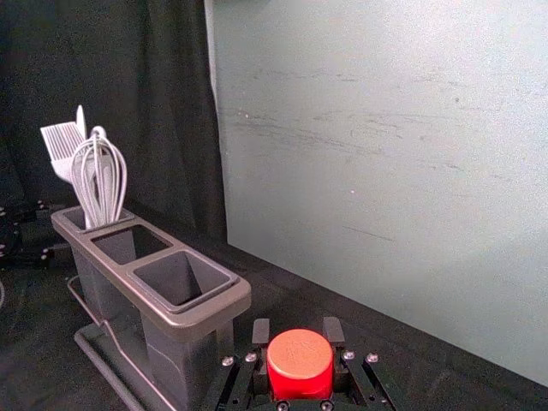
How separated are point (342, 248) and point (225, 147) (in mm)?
445

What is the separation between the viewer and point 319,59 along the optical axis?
0.718m

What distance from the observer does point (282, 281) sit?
0.503 metres

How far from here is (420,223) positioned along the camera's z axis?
0.685 m

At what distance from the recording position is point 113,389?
33.0 cm

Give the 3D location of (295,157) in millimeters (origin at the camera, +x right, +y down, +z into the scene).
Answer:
(56, -122, 837)

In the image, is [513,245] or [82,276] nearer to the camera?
[82,276]

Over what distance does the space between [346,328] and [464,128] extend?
0.413 m

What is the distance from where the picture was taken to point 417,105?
623mm

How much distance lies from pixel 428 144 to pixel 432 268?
0.847 feet

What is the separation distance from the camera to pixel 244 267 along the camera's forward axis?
543mm

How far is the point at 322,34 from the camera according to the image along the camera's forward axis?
69.6 centimetres

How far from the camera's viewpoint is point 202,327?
0.195 metres

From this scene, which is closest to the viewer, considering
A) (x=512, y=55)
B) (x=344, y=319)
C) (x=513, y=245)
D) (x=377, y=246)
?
(x=344, y=319)

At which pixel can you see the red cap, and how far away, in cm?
(300, 354), 13.3 cm

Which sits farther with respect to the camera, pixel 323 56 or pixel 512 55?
pixel 323 56

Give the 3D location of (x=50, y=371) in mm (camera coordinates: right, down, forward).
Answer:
(-233, 173, 350)

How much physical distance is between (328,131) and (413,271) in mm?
358
